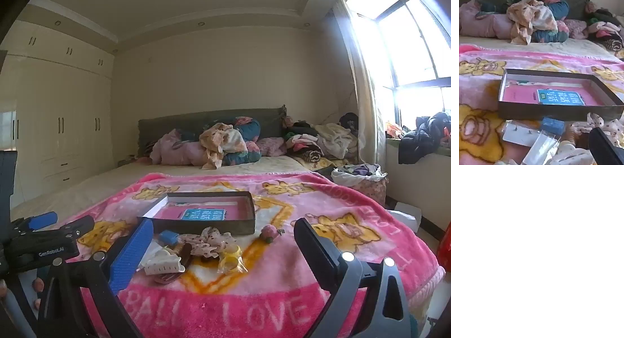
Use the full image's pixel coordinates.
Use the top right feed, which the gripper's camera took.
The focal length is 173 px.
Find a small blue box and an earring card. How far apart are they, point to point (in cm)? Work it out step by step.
Small blue box: pixel (552, 126), depth ~ 30.6 cm
Earring card: pixel (519, 135), depth ~ 29.7 cm
Offset across the image ~ 6.2 cm
Depth offset = 30.6 - 29.7 = 0.9 cm
Straight-line distance = sqrt(offset across the image**2 + depth offset**2) = sqrt(6.2**2 + 0.9**2) = 6.3 cm
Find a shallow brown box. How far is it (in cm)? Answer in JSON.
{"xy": [559, 110], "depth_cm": 35.0}
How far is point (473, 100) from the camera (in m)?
0.420
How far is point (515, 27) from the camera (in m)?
1.333
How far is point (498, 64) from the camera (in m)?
0.701
